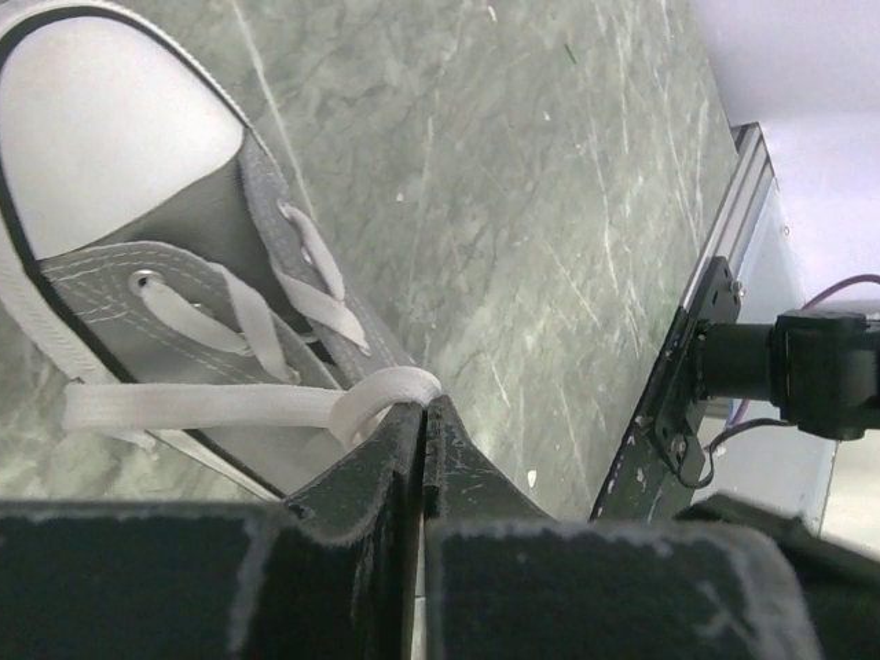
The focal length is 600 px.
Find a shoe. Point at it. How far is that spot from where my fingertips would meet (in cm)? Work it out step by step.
Where the fingertips would meet: at (428, 403), depth ≈ 14.9 cm
Shoe: at (164, 274), depth ≈ 16.1 cm
Forward = object depth − fingertip depth = 16.1 − 14.9 = 1.2 cm
Right of the fingertips ≈ -7.2 cm
Down from the fingertips ≈ -3.4 cm
Straight-line distance = √(forward² + right² + down²) = √(1.2² + (-7.2)² + (-3.4)²) = 8.1 cm
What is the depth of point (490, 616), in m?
0.031
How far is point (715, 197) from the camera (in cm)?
55.0
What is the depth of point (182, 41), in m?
0.206
